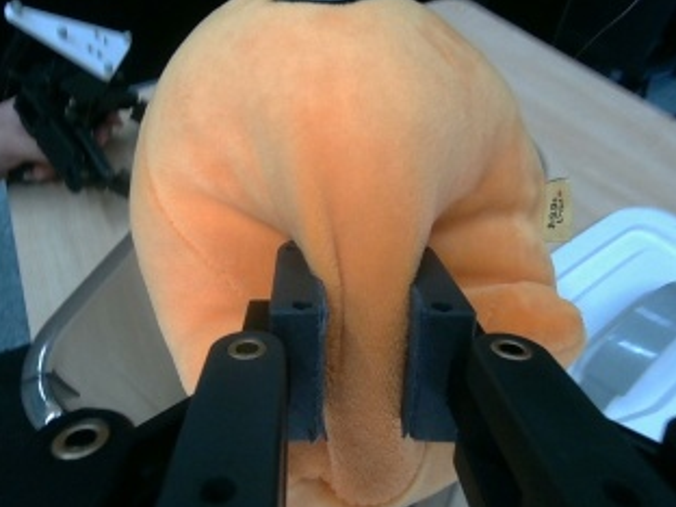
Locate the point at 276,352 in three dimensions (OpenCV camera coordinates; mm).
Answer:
(-9, 15, 71)

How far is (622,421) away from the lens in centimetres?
29.4

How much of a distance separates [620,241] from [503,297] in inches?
12.92

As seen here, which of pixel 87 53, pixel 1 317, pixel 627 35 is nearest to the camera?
pixel 87 53

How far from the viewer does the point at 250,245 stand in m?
0.102

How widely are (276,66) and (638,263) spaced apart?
1.214 ft

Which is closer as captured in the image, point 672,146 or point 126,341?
point 126,341

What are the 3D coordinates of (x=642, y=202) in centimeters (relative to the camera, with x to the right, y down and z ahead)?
(25.3, -4.3, 41.0)

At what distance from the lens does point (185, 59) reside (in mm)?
95

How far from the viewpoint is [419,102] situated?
3.44 inches

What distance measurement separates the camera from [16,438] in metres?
0.329

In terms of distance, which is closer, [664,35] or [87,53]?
[87,53]

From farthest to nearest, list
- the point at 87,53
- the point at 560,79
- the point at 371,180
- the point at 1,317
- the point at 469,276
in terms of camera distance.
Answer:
1. the point at 1,317
2. the point at 560,79
3. the point at 87,53
4. the point at 469,276
5. the point at 371,180

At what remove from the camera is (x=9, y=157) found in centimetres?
36.6

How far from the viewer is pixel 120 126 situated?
42.6cm

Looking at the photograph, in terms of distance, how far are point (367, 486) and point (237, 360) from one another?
0.153 ft

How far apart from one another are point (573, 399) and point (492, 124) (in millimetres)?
63

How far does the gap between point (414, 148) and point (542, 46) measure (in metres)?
0.576

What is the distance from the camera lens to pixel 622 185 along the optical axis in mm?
422

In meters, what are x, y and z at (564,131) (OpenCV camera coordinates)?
(0.217, -0.118, 0.468)

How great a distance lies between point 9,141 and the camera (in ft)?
1.176

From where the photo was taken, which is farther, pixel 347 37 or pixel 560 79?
pixel 560 79
